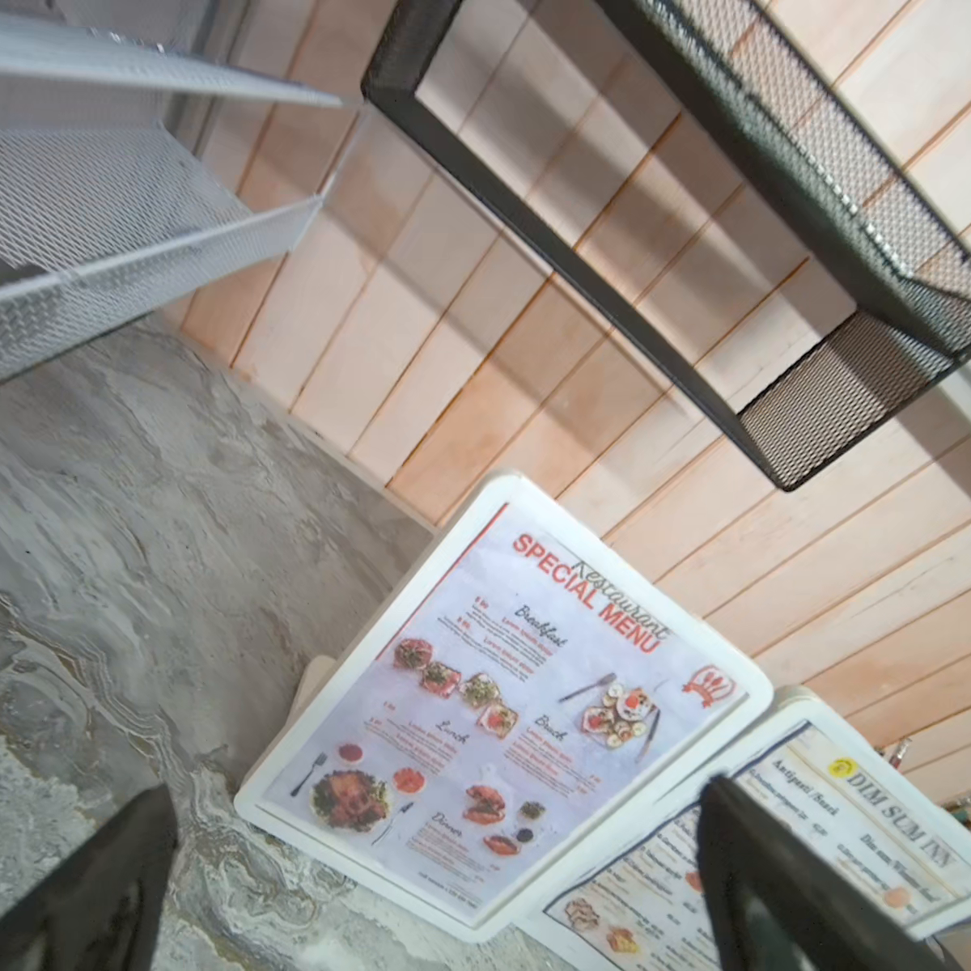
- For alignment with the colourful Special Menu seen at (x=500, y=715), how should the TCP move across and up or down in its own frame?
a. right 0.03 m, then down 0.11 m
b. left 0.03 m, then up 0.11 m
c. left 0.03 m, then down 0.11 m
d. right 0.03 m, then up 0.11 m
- a
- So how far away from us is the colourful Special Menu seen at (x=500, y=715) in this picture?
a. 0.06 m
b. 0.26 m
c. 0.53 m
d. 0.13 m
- b
